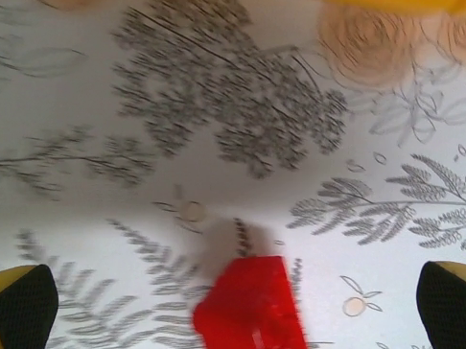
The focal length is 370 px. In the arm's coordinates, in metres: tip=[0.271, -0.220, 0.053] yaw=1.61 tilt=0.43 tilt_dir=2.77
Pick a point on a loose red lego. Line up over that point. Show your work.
Loose red lego: at (253, 321)
Going straight down, the gripper lands at: (214, 234)
Offset right in the image ≈ 0.007 m
Offset up in the image ≈ -0.017 m
Image right, in the arm's axes = (cos(yaw), sin(yaw)) = (cos(1.61), sin(1.61)) = (-0.039, 0.999)
Image up, in the arm's axes = (-sin(yaw), cos(yaw)) = (-0.999, -0.039)
Move = offset right × image right + offset up × image up = 0.007 × (-0.039, 0.999) + (-0.017) × (-0.999, -0.039) = (0.017, 0.008) m
Target = tip + move = (0.271, -0.220) + (0.017, 0.008) = (0.288, -0.212) m
Distance to move = √(0.017² + 0.008²) = 0.019 m
Lined up before the move (within 0.02 m)? 0.019 < 0.02, so yes
